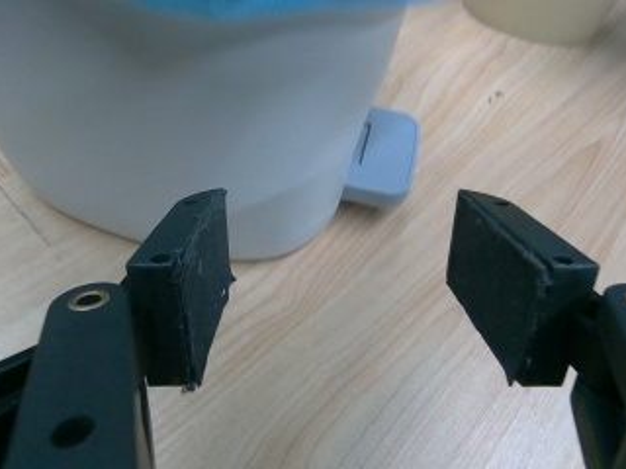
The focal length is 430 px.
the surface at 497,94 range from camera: 330 millimeters
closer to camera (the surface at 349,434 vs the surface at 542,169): the surface at 349,434
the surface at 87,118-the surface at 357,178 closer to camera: the surface at 87,118
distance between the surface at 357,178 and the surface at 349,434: 116 millimeters
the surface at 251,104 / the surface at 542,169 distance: 223 millimeters
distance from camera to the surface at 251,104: 134 millimeters
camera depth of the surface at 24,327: 178 millimeters
